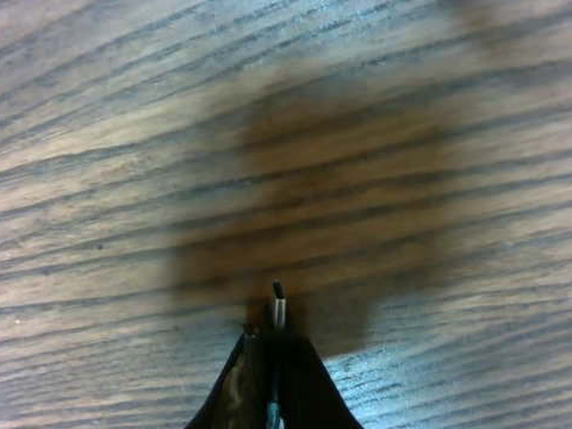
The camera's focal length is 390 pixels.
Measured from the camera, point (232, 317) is 10.0 centimetres away.
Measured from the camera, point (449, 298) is 9.4 centimetres away.
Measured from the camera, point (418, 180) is 8.6 centimetres away.
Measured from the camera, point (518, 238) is 8.9 centimetres away.
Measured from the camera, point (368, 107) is 8.3 centimetres away.
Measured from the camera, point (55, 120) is 8.9 centimetres away.
